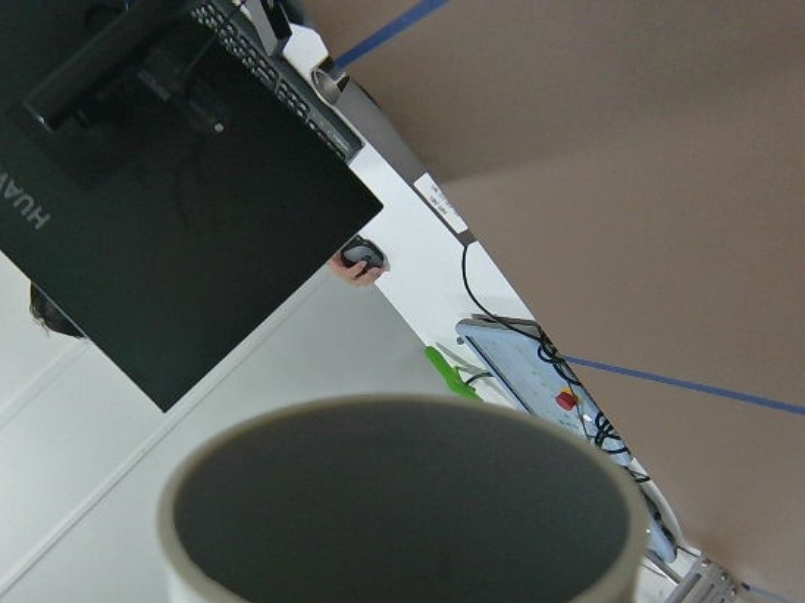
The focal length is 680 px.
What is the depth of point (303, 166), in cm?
71.7
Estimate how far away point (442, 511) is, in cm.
15.6
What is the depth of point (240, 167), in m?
0.705
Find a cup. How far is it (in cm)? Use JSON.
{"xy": [369, 549], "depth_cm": 15.7}
